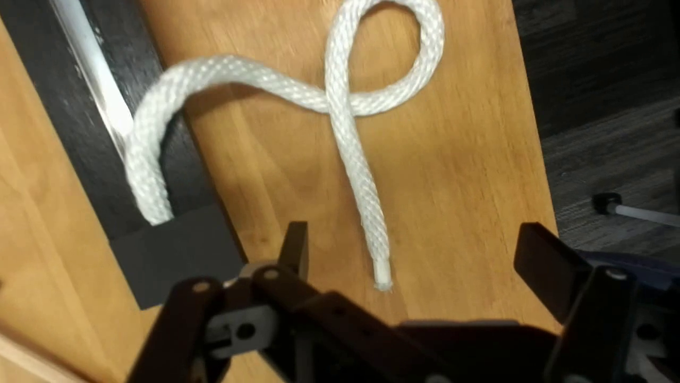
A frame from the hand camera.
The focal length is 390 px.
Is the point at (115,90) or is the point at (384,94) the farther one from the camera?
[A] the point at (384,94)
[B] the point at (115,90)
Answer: [A]
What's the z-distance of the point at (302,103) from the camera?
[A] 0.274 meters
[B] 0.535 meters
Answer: [A]
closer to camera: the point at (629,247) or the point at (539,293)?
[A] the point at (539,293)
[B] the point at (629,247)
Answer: [A]
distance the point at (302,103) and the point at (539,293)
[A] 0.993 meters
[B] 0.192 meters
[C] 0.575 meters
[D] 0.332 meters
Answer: [B]
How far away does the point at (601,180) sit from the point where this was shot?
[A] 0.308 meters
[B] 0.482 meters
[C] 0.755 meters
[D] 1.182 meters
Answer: [D]
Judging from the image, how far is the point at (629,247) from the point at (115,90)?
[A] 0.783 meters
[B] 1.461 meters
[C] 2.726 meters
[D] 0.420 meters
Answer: [B]
